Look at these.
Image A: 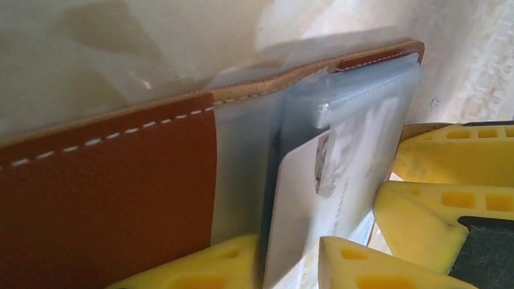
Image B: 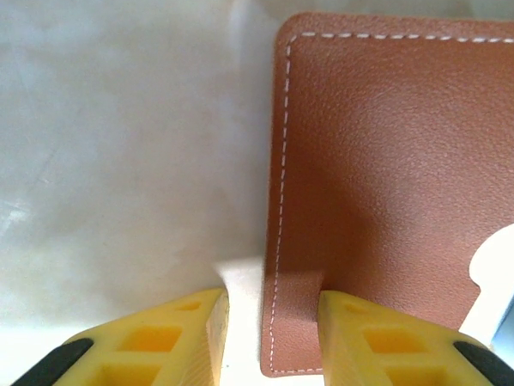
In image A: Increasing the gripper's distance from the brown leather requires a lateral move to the right.
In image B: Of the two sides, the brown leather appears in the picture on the right.
